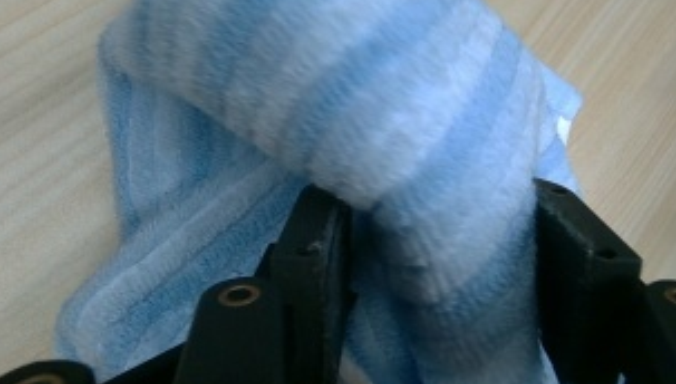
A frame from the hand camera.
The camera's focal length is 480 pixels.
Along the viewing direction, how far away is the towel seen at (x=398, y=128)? ~8.0 cm
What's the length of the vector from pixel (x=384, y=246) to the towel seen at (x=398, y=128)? ~2.2 cm
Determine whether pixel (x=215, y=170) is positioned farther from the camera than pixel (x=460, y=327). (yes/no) yes
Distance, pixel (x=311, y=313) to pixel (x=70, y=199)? ~10.5 cm
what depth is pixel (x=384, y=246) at ~8.7 cm
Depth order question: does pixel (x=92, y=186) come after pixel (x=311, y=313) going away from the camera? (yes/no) yes
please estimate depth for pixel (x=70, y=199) ~14.8 cm
